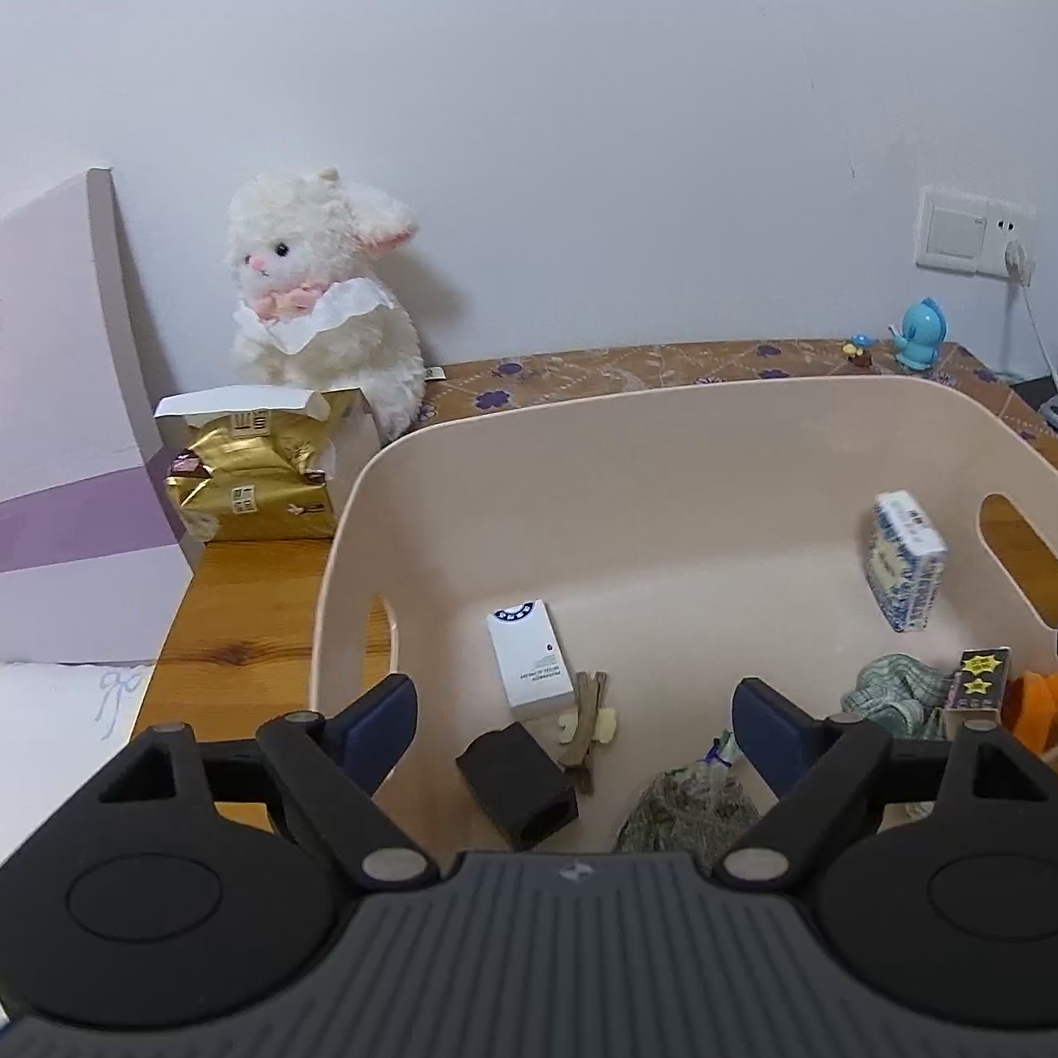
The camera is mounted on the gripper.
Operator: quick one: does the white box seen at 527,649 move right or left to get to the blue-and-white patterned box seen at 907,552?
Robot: right
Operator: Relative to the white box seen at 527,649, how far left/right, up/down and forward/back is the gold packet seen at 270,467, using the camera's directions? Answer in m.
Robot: left 0.177 m, up 0.099 m and forward 0.078 m
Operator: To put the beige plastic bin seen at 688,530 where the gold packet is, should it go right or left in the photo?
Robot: left
